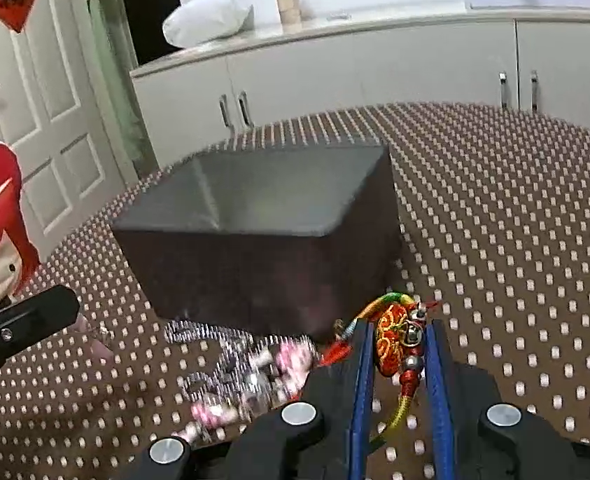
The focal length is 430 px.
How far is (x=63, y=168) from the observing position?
187.8cm

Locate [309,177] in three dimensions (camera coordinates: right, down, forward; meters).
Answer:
(0.007, -0.031, 0.216)

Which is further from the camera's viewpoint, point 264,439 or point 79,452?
point 79,452

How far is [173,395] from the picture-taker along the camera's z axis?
20.6 centimetres

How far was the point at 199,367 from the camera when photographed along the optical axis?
219 mm

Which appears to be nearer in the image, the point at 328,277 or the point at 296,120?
the point at 328,277

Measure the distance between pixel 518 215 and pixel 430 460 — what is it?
17.6 cm

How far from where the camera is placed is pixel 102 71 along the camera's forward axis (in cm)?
207.7

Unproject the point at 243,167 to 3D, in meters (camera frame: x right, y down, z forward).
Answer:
(-0.031, -0.042, 0.253)

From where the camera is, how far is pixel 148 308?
0.275m

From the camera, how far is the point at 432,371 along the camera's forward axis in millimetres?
94

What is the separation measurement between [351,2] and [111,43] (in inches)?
61.36

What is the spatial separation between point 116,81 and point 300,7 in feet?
4.286

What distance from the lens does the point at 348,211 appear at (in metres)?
0.183

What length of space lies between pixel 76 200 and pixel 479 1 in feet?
6.323

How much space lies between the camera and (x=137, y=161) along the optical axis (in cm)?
242.1

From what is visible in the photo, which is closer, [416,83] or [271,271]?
[271,271]

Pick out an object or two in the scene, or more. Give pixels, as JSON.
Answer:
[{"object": "red cord bracelet", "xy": [394, 340]}]
